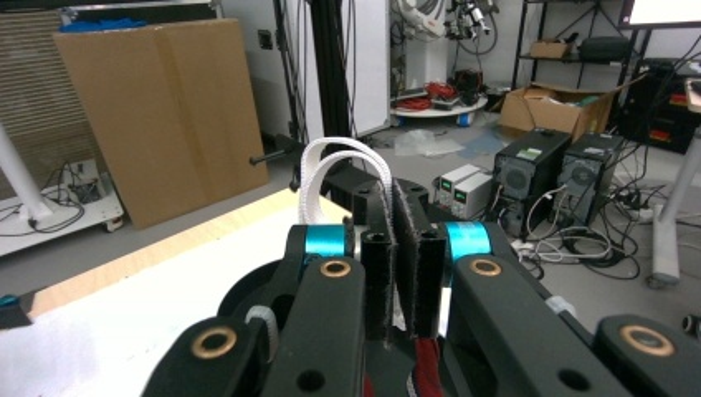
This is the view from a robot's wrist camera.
**Question:** Looking at this photo, what's the depth of the spot at pixel 95,53? A rough figure will do.
**Answer:** 1.4 m

**Question:** I'm wondering how far the spot at pixel 541,277 is from the spot at pixel 270,296. A rough figure will do.
**Answer:** 1.5 m

**Question:** Estimate the true distance between the spot at pixel 95,53 and the spot at pixel 291,280. A rough figure will do.
**Answer:** 1.8 m

**Question:** camera to the spot at pixel 447,63 longer than camera to the spot at pixel 415,156? Answer yes or no.
**Answer:** Yes

**Question:** Which of the two, the spot at pixel 270,296 or the spot at pixel 33,277, is further from the camera?
**Answer:** The spot at pixel 33,277

